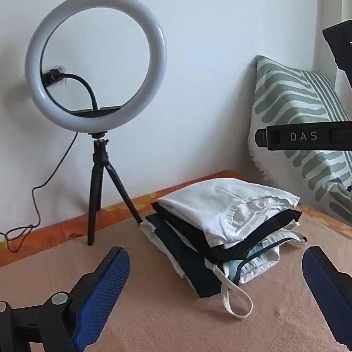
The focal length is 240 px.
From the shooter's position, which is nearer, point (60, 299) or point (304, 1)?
point (60, 299)

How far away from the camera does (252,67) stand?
0.762 meters

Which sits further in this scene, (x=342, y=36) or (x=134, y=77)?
(x=134, y=77)

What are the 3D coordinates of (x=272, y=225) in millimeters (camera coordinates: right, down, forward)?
(183, 96, 426)

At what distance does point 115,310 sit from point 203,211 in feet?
0.755

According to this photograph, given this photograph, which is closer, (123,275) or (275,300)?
(123,275)

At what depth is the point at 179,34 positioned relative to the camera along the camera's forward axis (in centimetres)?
56.3

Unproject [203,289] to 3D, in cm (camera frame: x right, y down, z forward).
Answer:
(3.8, 17.9, 34.5)

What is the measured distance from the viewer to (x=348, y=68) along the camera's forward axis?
116 millimetres

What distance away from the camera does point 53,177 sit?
1.646ft

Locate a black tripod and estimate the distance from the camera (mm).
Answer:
(97, 173), 468 mm

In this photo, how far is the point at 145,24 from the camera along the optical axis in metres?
0.336

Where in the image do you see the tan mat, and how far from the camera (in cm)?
[181, 344], 27.3 cm

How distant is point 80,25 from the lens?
404mm

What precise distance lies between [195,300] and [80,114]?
38.2cm

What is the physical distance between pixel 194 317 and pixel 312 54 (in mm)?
1269

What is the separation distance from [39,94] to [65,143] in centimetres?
15.3

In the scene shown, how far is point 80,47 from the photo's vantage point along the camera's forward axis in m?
0.429

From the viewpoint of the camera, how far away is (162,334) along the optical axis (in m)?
0.288
